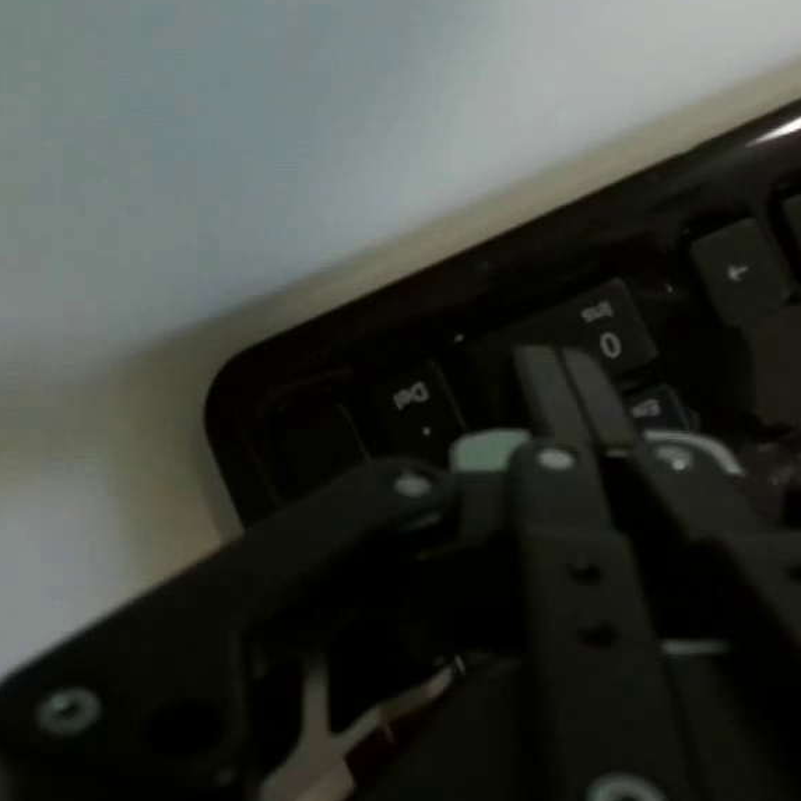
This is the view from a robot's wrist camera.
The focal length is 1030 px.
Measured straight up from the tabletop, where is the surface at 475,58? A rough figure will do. 0 cm
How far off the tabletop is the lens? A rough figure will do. 20 cm
